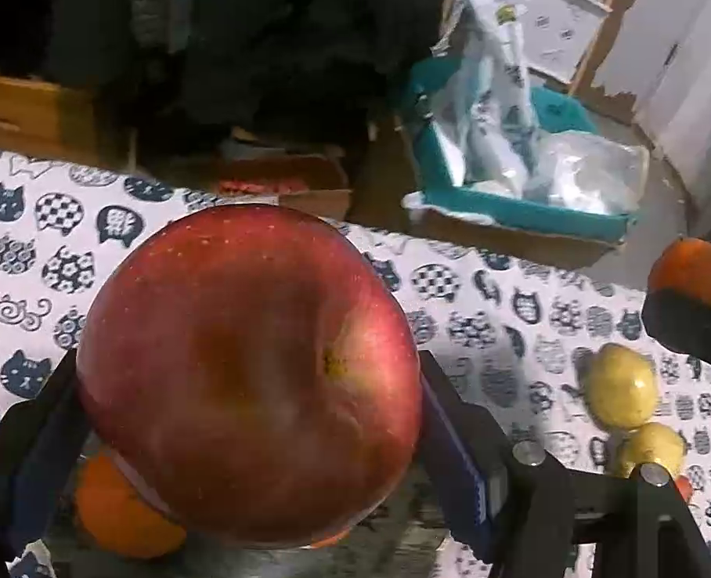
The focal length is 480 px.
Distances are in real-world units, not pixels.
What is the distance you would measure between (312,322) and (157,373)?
29 mm

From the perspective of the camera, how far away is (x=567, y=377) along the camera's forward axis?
407 millimetres

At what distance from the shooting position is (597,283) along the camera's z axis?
463 mm

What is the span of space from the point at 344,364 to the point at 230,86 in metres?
0.483

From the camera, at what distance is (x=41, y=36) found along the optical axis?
628 millimetres

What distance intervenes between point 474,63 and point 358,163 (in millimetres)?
276

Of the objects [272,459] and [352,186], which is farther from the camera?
[352,186]

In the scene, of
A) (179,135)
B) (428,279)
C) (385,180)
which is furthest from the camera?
(179,135)

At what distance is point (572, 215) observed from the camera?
582 millimetres

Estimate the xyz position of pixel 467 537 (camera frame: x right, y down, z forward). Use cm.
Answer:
(2.3, 4.6, 7.9)

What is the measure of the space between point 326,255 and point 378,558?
258mm

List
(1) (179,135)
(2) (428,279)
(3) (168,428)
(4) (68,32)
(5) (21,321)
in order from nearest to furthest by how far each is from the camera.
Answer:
1. (3) (168,428)
2. (5) (21,321)
3. (2) (428,279)
4. (4) (68,32)
5. (1) (179,135)

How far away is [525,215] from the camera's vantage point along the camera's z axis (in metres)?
0.569

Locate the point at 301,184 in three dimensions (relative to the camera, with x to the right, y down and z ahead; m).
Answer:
(-0.087, -0.170, 0.769)

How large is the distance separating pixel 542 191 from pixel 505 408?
1.201 feet

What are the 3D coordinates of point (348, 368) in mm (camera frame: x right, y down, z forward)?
(-1, 15, 88)

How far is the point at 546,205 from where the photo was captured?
0.605 metres

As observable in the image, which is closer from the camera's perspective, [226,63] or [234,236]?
[234,236]

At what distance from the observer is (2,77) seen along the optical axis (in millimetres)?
568

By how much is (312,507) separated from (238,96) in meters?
0.509

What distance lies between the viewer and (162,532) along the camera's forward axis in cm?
21.1

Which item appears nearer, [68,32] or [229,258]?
[229,258]

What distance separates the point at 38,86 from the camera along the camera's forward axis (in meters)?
0.580
